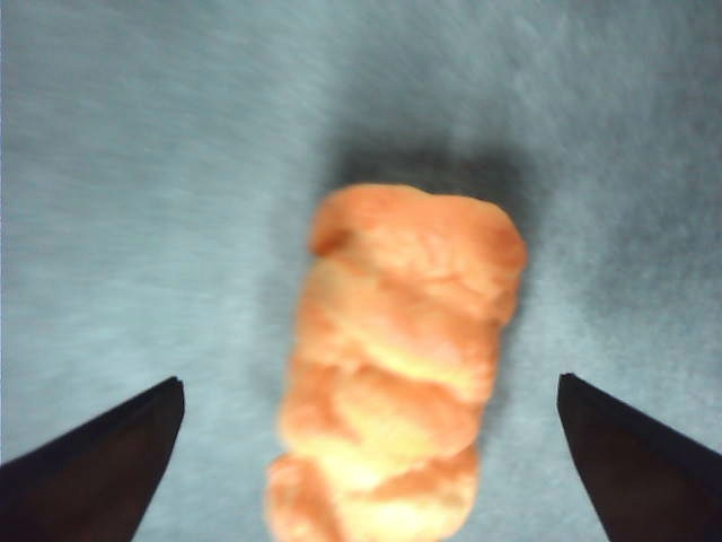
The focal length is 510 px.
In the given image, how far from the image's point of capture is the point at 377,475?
12.3 cm

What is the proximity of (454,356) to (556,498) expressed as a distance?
0.08 meters

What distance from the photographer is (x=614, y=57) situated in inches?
5.50

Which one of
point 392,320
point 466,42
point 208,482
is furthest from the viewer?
point 208,482

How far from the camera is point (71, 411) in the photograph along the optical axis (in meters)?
0.20

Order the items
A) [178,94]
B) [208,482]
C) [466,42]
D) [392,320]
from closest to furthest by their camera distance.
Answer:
[392,320] < [466,42] < [178,94] < [208,482]

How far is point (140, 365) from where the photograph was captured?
186 millimetres

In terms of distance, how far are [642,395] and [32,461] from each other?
153 mm

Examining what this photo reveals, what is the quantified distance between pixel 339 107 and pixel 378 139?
16 millimetres

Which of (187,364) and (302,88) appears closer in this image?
(302,88)

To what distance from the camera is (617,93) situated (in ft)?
0.46

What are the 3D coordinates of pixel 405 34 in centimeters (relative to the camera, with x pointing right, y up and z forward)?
(1.0, 6.9, 15.0)

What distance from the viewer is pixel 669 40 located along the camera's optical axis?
13.6 cm

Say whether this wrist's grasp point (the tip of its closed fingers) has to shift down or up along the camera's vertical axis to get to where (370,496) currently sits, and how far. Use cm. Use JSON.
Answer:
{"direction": "down", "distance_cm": 2.5}

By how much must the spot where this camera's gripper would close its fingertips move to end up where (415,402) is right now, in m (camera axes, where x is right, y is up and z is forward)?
(0.010, -0.002, -0.002)

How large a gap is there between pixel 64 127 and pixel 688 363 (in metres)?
0.21

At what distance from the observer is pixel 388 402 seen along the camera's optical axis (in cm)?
12.0

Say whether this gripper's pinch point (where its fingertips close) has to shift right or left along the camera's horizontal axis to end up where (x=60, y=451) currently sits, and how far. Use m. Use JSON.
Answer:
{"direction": "left", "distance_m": 0.054}

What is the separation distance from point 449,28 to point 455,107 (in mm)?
22

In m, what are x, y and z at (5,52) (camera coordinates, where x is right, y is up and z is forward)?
(-0.129, 0.077, 0.179)

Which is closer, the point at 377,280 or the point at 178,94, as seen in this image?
the point at 377,280

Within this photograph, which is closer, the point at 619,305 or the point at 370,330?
the point at 370,330

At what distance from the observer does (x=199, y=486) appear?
189 millimetres

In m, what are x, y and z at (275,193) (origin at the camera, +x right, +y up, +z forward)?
(-0.031, 0.025, 0.165)

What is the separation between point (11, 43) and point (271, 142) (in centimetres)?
10.3

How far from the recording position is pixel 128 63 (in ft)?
0.56

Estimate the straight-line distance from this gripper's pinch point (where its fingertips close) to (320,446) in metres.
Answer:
0.02
